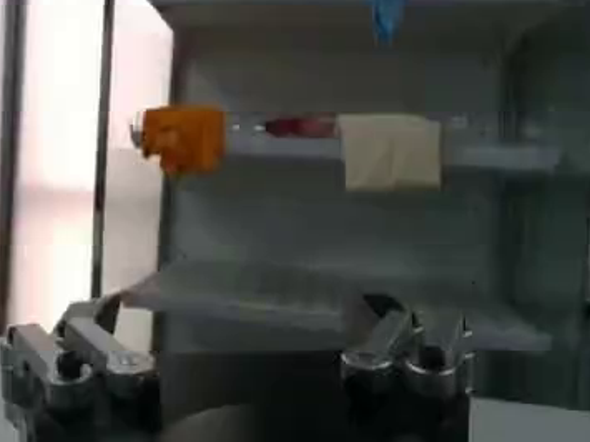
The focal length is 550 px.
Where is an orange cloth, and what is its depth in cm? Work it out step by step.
Position in the image: (181, 127)
Edge pixels: (142, 141), (223, 141)
Span in pixels = 223 - 142 = 81 px
Real span ≈ 18.4 cm
Depth = focal length * real span / span in pixels = 550 * 18.4 / 81 = 124.9 cm
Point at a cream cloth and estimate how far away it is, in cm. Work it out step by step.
Position in the image: (391, 142)
Edge pixels: (343, 152), (439, 152)
Span in pixels = 439 - 343 = 96 px
Real span ≈ 19.1 cm
Depth = focal length * real span / span in pixels = 550 * 19.1 / 96 = 109.4 cm
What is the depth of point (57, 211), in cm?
194.6
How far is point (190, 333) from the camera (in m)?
1.57
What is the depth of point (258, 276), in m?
1.42
